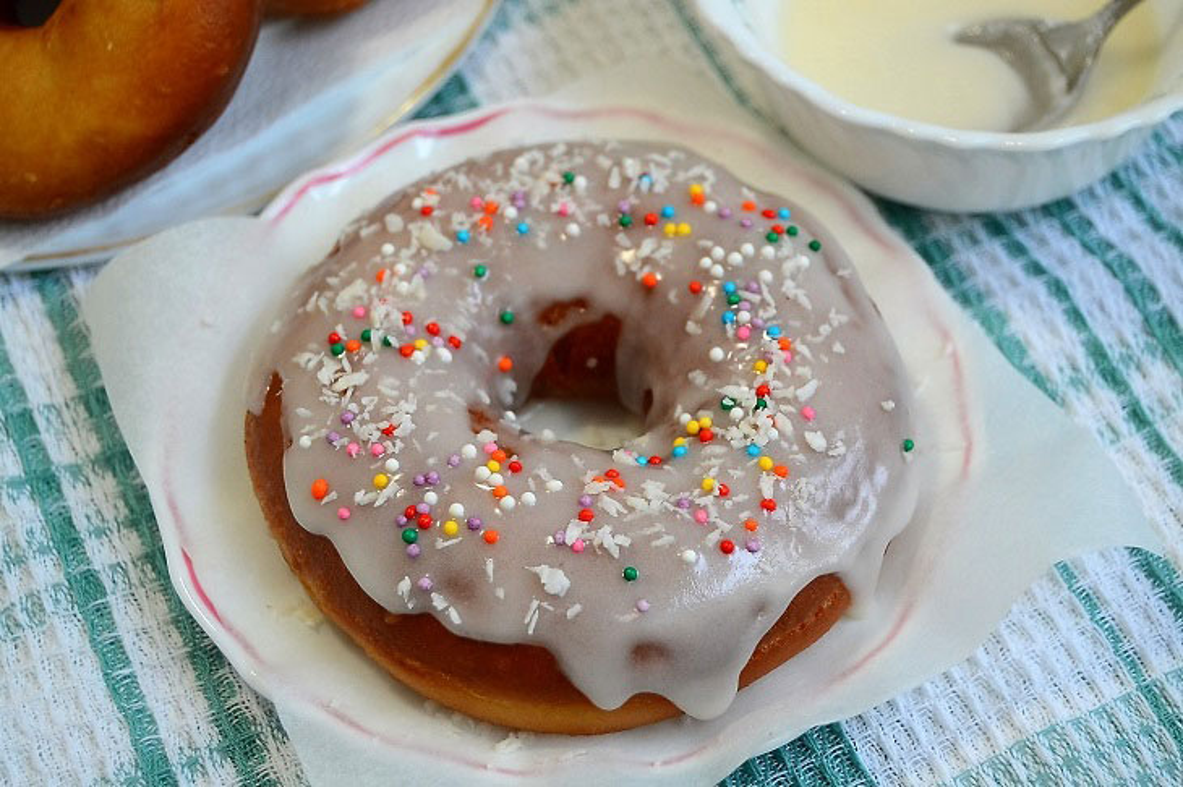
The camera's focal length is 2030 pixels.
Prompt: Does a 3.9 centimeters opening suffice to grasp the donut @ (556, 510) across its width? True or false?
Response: False

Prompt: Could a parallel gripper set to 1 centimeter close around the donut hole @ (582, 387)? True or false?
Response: False

